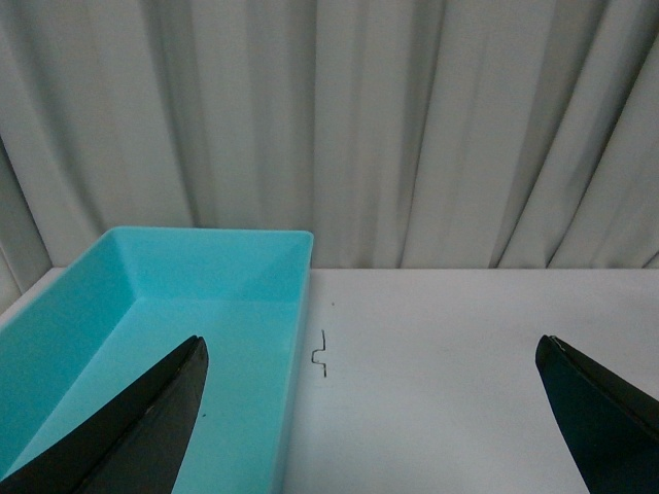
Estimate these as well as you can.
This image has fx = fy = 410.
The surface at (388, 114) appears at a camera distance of 46.2 cm.
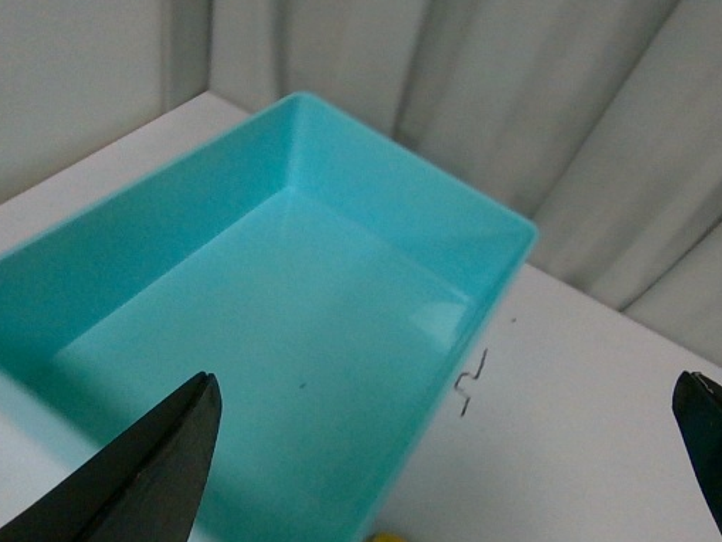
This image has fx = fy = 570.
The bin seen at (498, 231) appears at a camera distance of 45.5 cm.
